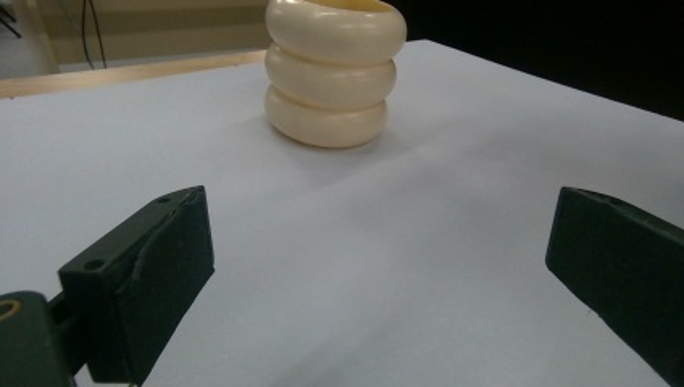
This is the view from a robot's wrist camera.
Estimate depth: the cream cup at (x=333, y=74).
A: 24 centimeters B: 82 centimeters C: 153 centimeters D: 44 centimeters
A
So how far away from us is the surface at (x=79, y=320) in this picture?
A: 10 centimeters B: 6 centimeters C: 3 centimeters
B
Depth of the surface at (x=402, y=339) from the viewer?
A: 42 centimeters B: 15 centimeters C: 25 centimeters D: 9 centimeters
B
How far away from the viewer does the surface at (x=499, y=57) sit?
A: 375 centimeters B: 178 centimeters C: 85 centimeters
C
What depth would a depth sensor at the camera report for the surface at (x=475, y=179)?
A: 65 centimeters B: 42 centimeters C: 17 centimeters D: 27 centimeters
D
